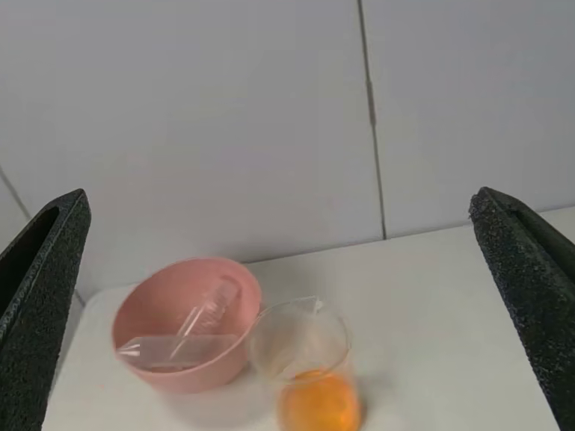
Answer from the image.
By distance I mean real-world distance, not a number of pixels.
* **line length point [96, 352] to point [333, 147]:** 35 cm
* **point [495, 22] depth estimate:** 45 cm
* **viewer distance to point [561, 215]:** 57 cm
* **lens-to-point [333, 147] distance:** 52 cm
